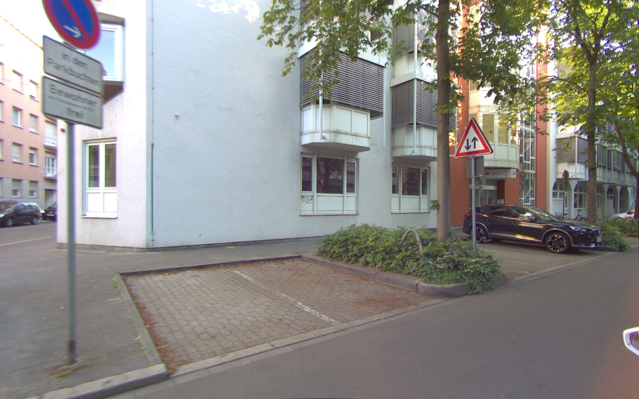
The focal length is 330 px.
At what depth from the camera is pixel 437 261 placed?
6.36 metres

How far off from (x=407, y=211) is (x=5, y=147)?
2985cm

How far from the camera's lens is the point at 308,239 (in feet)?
37.4

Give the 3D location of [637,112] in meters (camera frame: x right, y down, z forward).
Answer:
(16.71, -4.54, 17.36)

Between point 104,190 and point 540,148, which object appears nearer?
point 104,190

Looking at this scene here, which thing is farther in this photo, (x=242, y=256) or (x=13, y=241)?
(x=13, y=241)

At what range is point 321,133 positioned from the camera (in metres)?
10.8

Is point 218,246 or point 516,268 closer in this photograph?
point 516,268

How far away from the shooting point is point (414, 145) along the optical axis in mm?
13631

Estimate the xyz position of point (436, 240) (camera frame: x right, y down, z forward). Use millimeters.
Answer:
(2352, 754, 6702)

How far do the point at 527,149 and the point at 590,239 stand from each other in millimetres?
14277

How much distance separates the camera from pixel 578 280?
6622 mm

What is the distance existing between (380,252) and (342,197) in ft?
19.4

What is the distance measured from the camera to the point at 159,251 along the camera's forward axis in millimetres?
8475

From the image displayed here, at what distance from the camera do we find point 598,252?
34.5 feet

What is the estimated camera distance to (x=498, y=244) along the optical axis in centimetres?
1178

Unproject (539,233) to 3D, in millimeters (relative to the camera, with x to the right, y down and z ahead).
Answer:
(7511, 1037, 11282)

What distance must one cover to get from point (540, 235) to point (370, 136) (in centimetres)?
697

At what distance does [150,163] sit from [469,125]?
7.83 metres

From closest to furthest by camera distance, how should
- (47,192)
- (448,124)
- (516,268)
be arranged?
(47,192)
(448,124)
(516,268)

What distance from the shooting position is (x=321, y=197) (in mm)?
12135

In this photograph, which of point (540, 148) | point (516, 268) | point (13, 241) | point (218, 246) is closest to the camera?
point (516, 268)

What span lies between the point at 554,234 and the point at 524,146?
15.0m
